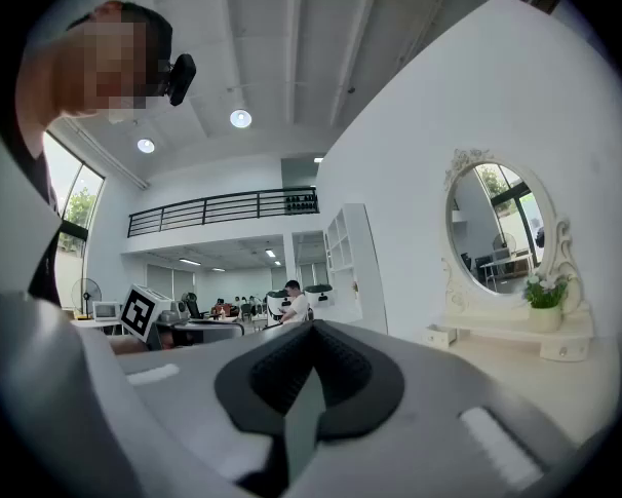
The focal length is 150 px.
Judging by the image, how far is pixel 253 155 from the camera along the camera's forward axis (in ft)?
14.060

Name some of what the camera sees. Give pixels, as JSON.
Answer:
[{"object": "table", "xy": [518, 341]}]

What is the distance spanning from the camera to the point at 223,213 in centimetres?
379.9

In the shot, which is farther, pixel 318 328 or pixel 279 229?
pixel 279 229

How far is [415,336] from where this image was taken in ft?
2.366

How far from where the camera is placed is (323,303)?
8.632 feet

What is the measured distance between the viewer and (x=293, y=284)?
88.16 inches

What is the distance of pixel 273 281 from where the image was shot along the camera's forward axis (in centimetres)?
626.2

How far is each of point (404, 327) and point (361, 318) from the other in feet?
1.283

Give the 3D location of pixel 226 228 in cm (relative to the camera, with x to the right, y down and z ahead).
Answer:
(-214.0, -50.9, 361.9)

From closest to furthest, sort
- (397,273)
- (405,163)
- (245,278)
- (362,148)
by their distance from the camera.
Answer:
(405,163)
(397,273)
(362,148)
(245,278)

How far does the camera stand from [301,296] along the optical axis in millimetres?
2189

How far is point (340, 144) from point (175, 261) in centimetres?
659.5

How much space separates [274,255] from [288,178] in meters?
2.576

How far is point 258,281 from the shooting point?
622.3cm

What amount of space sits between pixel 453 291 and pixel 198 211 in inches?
201.71

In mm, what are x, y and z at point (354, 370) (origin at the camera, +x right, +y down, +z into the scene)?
(23, 64, 68)

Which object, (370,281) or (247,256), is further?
(247,256)
